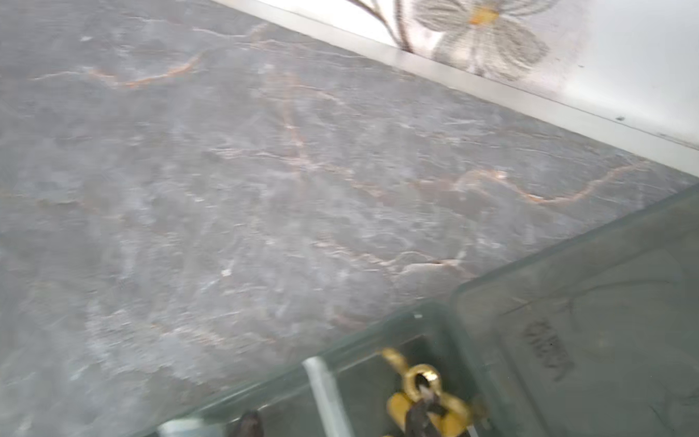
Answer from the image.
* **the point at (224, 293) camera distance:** 22 cm
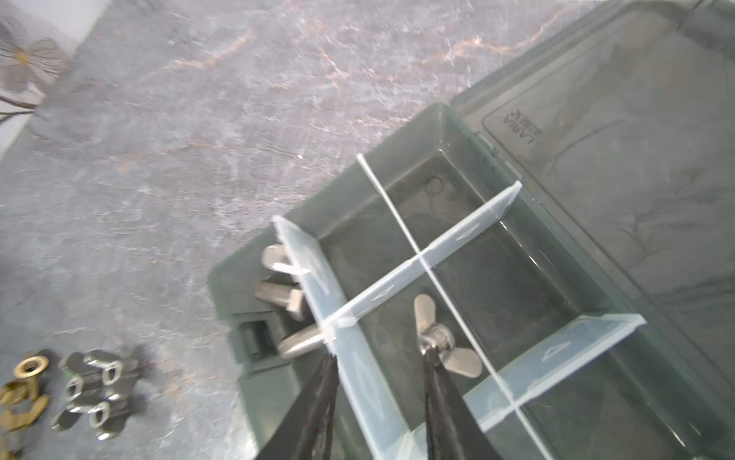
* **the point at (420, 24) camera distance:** 26 cm
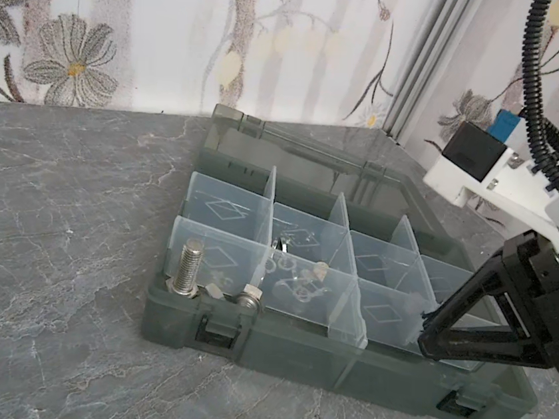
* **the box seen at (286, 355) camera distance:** 30 cm
